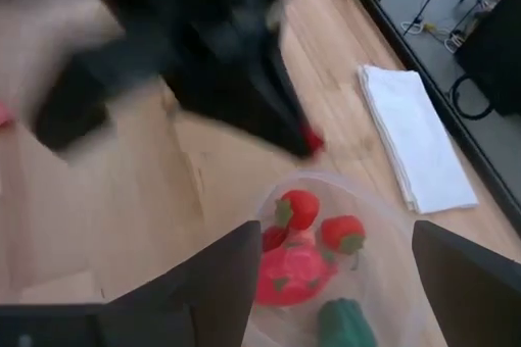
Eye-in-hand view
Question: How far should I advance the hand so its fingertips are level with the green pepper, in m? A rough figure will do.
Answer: 0.09 metres

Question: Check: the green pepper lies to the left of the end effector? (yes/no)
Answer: no

